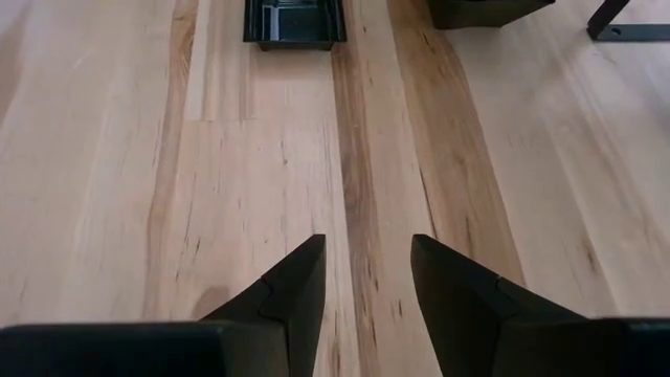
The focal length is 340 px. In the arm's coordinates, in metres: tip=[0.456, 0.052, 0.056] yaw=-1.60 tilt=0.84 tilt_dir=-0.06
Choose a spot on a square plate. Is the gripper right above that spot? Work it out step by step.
Square plate: at (294, 21)
Where the gripper would land: (360, 285)
Offset right in the picture ≈ -0.041 m
Offset up in the picture ≈ 0.165 m
Picture right, in the arm's axes = (cos(yaw), sin(yaw)) = (cos(-1.60), sin(-1.60)) = (-0.029, -1.000)
Picture up, in the arm's axes = (-sin(yaw), cos(yaw)) = (1.000, -0.029)
Move = offset right × picture right + offset up × picture up = -0.041 × (-0.029, -1.000) + 0.165 × (1.000, -0.029) = (0.166, 0.036) m
Target = tip + move = (0.456, 0.052) + (0.166, 0.036) = (0.622, 0.088) m
Distance to move = √(0.166² + 0.036²) = 0.170 m
Lined up (within 0.02 m)? 0.170 ≥ 0.02, so no
